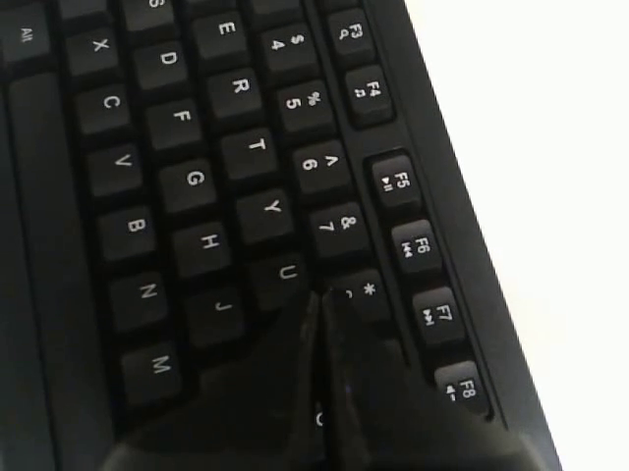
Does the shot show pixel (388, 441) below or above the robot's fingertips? Below.
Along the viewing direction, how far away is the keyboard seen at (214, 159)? 13.8 centimeters.
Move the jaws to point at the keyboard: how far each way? Left by 3.0 centimeters, then up by 4.0 centimeters.
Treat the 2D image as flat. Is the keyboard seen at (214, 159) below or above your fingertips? Above.
